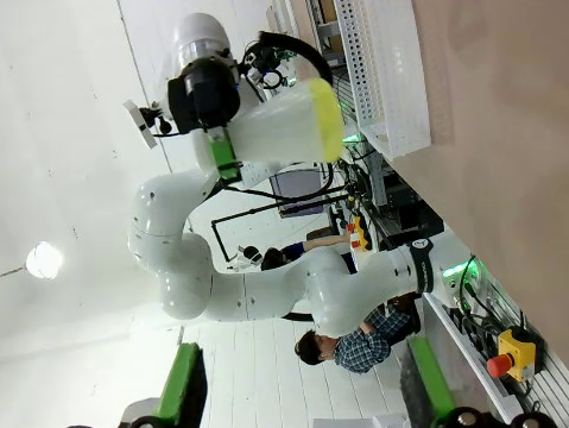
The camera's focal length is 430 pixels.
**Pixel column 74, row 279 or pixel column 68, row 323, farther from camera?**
pixel column 74, row 279

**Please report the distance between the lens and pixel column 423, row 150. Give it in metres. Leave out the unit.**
0.73

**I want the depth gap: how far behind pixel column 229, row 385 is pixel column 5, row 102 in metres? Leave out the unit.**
0.64

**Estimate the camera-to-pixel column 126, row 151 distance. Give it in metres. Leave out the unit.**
4.28

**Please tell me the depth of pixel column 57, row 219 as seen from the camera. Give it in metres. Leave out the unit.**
4.35

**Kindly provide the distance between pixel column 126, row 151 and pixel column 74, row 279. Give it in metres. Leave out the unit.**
1.72

